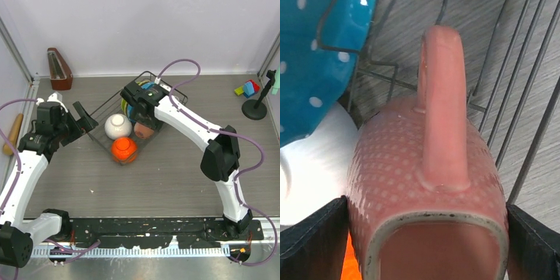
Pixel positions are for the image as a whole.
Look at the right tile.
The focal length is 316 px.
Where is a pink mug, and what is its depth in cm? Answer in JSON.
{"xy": [428, 219], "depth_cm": 10.3}
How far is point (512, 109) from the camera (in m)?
0.258
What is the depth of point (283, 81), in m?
0.182
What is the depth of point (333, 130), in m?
0.229
